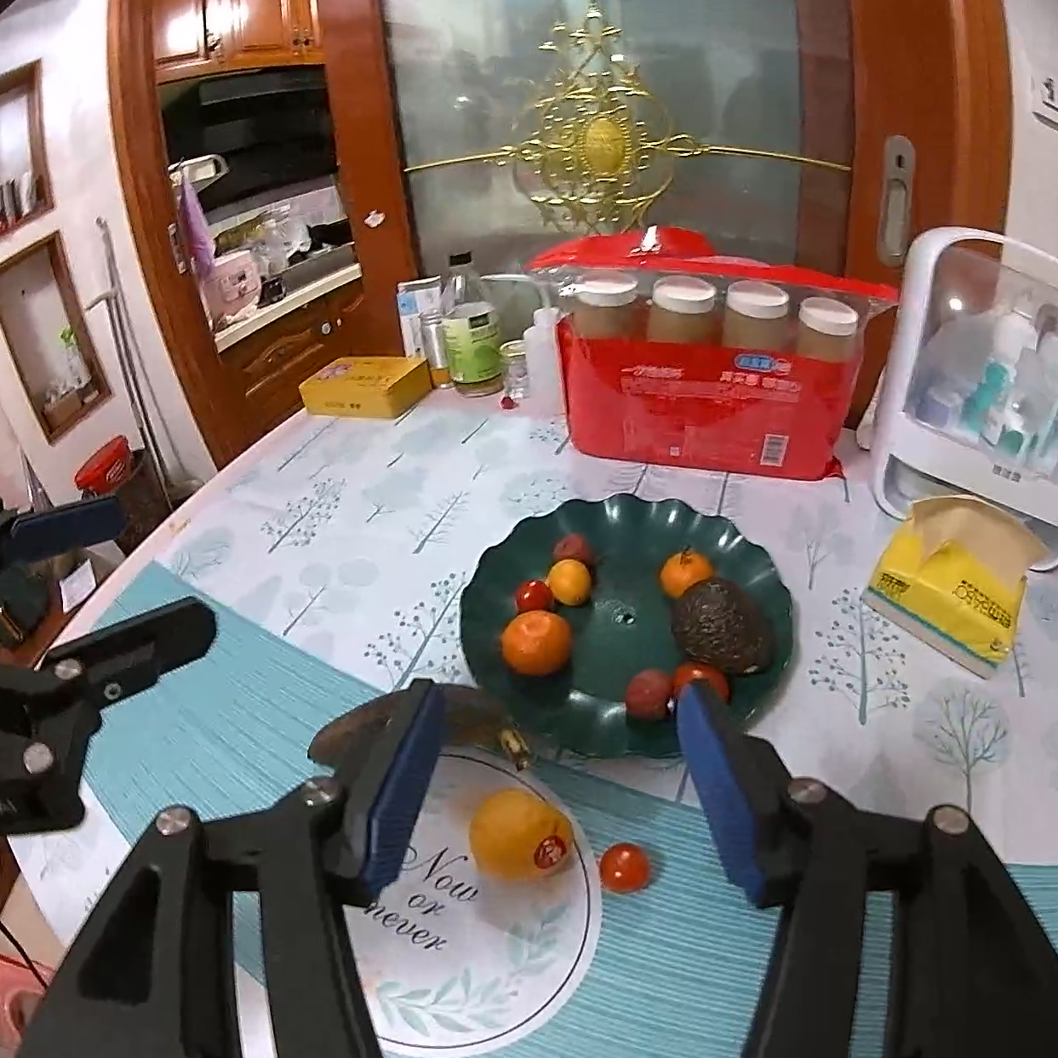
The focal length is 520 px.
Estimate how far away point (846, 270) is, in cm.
47.5
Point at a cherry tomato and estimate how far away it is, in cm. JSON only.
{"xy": [626, 872], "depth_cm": 23.5}
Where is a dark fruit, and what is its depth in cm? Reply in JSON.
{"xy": [650, 688], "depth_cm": 30.8}
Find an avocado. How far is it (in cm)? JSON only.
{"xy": [721, 626], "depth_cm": 31.3}
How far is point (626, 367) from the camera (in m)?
0.447
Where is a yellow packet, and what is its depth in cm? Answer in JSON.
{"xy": [948, 580], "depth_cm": 31.4}
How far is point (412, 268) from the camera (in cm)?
68.1
